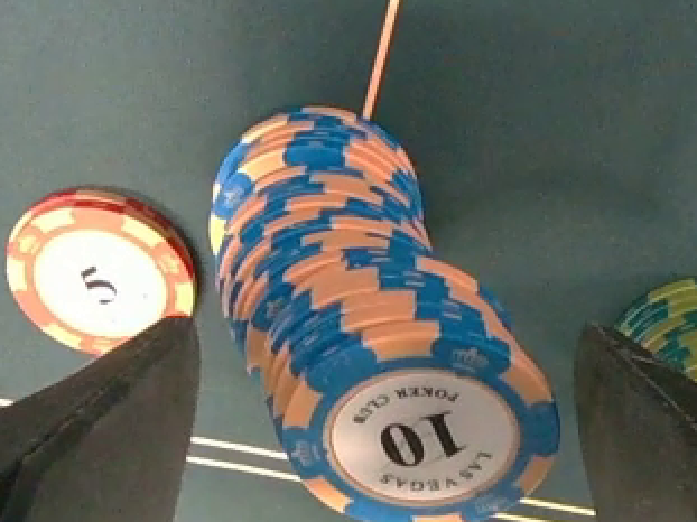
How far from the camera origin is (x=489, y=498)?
0.437ft

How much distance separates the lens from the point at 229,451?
8.99 inches

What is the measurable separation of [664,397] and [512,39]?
8.0 centimetres

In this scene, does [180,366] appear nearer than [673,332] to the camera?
Yes

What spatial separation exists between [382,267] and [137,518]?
1.86 inches

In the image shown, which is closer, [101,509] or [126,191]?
[101,509]

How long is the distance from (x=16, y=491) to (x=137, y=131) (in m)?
0.106

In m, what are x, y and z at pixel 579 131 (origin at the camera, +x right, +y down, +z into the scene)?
(0.045, -0.025, 0.168)

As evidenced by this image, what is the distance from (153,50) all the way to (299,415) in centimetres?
7.9

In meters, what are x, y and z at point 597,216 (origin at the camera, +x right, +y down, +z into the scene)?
(0.051, -0.009, 0.179)

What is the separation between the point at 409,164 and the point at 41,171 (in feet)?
0.248

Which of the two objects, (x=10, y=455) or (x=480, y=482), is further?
(x=480, y=482)

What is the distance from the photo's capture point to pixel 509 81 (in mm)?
164

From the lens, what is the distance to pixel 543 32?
0.517 ft

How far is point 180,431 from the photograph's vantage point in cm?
14.0

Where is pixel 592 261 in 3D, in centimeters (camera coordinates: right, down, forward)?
(5.2, 0.0, 18.6)

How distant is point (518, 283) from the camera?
7.51 inches

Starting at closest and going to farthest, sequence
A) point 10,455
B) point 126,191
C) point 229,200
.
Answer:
point 10,455
point 229,200
point 126,191

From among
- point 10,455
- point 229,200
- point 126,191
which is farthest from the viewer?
point 126,191

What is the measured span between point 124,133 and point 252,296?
0.053 m

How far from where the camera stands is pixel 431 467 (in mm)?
130

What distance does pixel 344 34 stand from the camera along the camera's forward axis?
0.528 feet

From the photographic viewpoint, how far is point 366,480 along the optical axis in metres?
0.132
